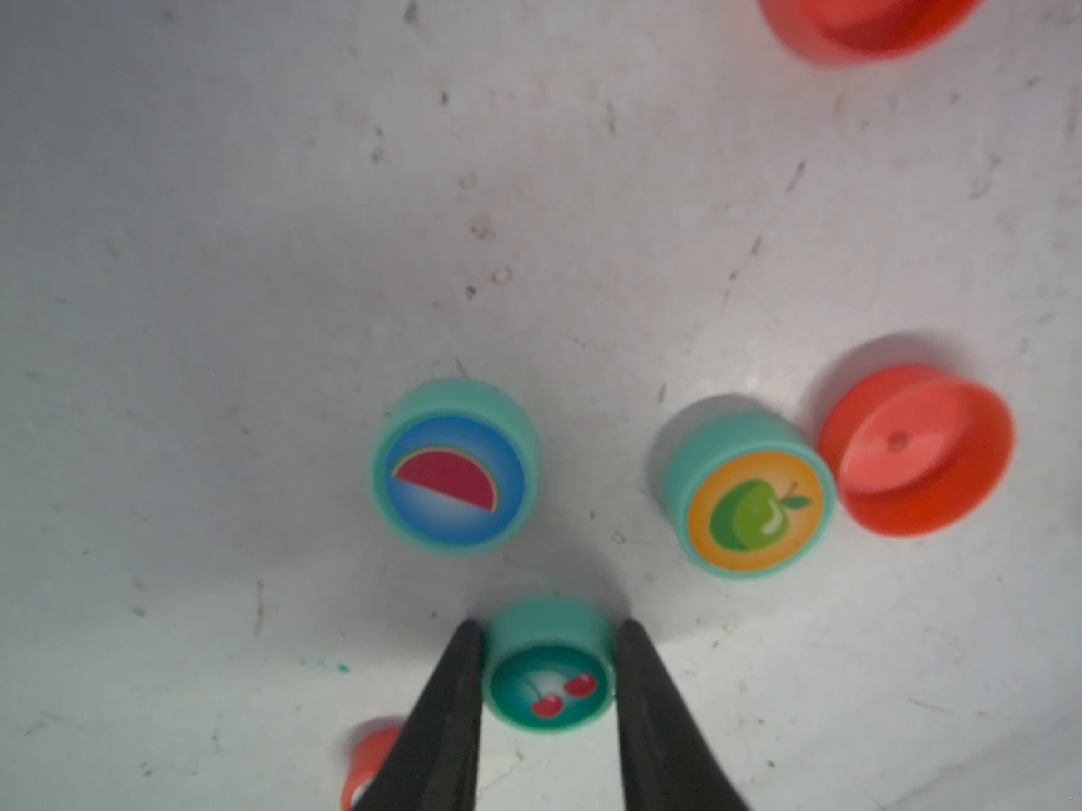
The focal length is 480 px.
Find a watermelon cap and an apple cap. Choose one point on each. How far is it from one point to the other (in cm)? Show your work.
Watermelon cap: at (454, 474), depth: about 7.3 cm
Apple cap: at (751, 502), depth: about 7.7 cm
Difference in the image plane: about 4.7 cm
Depth difference = 7.7 - 7.3 = 0.4 cm
Total distance = sqrt(difference in the image plane^2 + depth difference^2) = sqrt(4.7^2 + 0.4^2) = 4.7 cm
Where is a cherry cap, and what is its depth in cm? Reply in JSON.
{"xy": [551, 688], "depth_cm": 8.9}
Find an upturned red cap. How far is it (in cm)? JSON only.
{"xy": [919, 451], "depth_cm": 8.0}
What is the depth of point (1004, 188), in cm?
6.8
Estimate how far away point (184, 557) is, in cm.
8.7
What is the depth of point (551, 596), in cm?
9.2
